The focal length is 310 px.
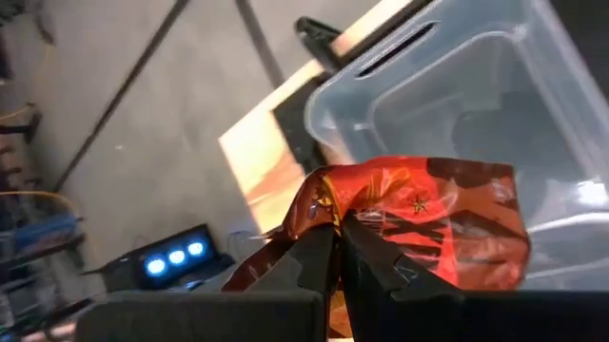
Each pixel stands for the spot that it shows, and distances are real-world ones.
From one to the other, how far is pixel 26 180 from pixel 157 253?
3391 millimetres

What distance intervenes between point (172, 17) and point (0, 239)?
114.78 inches

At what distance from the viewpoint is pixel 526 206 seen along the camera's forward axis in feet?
0.719

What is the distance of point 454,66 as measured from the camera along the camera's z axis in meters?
0.230

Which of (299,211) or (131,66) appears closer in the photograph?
(299,211)

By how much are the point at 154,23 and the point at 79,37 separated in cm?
112.3

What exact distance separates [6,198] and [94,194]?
4.856 feet

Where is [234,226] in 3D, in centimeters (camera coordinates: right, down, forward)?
(-41.0, 29.7, 173.7)

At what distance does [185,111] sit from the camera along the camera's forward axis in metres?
1.809

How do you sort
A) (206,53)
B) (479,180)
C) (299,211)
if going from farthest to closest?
(206,53) → (479,180) → (299,211)

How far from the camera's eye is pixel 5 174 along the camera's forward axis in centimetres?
361.0

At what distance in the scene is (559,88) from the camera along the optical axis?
7.99 inches

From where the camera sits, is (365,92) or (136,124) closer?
(365,92)

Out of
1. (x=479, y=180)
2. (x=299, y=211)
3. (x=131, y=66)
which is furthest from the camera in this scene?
(x=131, y=66)

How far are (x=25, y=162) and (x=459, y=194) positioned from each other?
16.749 feet

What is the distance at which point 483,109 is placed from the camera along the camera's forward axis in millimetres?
225

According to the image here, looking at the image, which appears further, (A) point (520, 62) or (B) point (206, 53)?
(B) point (206, 53)

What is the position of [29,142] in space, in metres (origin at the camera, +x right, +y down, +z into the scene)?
(-3.416, -0.380, 3.743)

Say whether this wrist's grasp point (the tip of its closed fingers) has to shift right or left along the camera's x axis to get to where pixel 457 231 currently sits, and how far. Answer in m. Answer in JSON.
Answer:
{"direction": "right", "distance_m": 0.045}

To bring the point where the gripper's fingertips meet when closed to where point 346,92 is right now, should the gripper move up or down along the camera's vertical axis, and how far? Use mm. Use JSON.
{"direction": "up", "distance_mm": 82}

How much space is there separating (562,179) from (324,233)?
20.4 centimetres

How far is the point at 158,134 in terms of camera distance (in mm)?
2023

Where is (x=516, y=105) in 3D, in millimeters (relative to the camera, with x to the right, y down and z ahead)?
(146, -48, 213)

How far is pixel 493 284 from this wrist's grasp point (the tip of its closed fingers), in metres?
0.063

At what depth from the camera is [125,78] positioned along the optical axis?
2.145 meters

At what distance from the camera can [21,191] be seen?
3.514 m

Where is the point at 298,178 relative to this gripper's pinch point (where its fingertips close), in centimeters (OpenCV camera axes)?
(-2.0, -1.4, 22.8)
